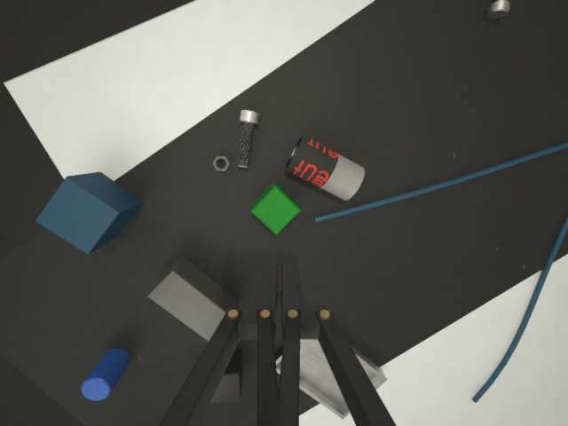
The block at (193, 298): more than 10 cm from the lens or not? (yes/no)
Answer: yes
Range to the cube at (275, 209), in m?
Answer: Looks like 0.222 m.
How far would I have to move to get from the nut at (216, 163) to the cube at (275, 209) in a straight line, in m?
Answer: Just about 0.067 m.
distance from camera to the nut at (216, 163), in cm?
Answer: I'd estimate 23.3 cm.
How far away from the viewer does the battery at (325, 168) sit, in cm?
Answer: Its depth is about 21.5 cm.
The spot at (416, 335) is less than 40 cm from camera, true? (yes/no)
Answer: yes
